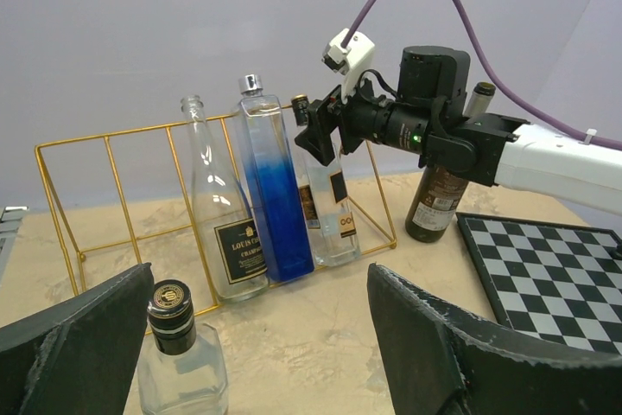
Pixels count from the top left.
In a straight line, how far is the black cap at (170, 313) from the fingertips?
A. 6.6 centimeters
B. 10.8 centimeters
B
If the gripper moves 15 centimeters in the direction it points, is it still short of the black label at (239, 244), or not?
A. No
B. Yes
B
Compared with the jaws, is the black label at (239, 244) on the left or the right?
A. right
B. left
B
